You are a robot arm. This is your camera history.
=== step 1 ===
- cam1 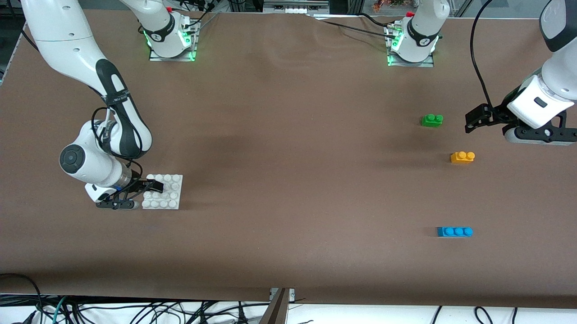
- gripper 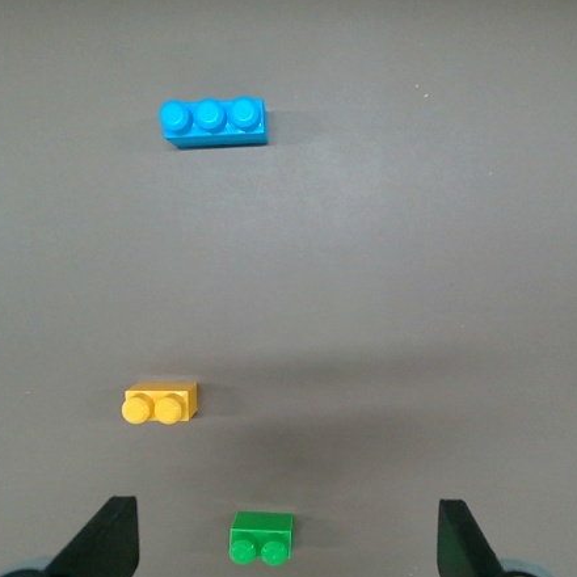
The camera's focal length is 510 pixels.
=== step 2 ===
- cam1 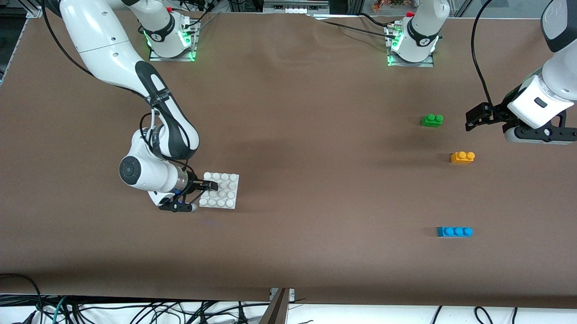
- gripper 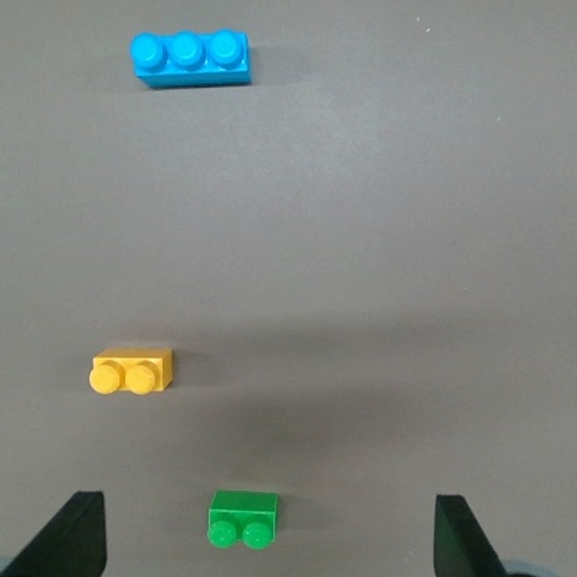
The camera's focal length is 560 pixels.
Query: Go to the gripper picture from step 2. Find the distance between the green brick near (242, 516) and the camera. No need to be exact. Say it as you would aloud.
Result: Fifty-two centimetres.
